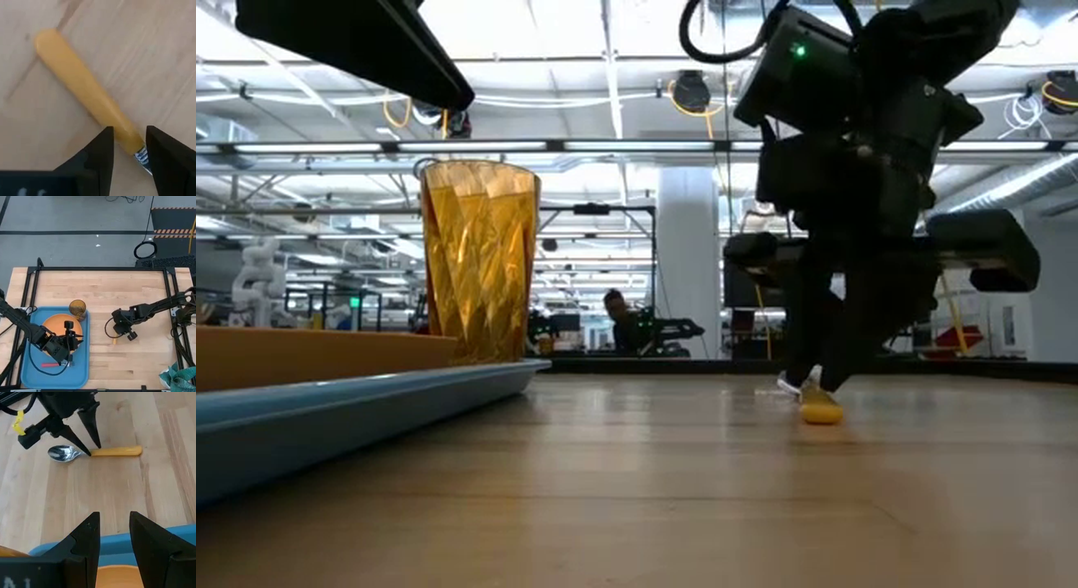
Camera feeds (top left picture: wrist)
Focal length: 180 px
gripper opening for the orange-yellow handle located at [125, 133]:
0.015 m
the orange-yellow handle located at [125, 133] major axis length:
0.089 m
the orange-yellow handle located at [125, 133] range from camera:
0.104 m
